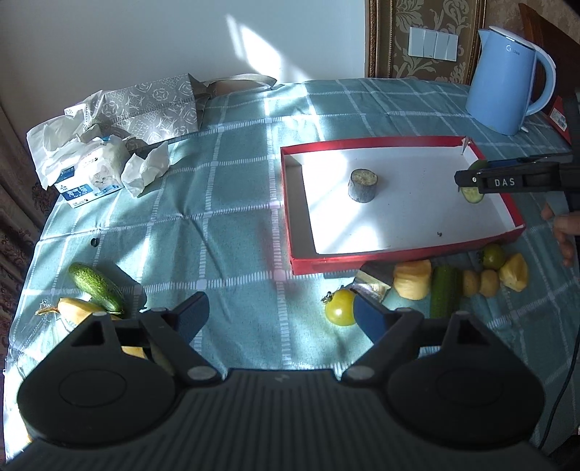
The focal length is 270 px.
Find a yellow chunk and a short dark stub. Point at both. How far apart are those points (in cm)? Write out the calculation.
Yellow chunk: pixel (413, 279), depth ≈ 24.1 cm
Short dark stub: pixel (363, 186), depth ≈ 30.8 cm
Offset in the image plane ≈ 10.6 cm
Depth offset = 30.8 − 24.1 = 6.7 cm
Distance = √(offset in the image plane² + depth offset²) = √(10.6² + 6.7²) = 12.5 cm
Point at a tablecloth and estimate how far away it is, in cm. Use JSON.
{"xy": [225, 217], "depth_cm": 34.4}
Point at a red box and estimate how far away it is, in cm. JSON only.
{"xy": [405, 256], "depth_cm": 25.9}
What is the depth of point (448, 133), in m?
0.419
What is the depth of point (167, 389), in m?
0.053
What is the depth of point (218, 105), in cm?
54.5
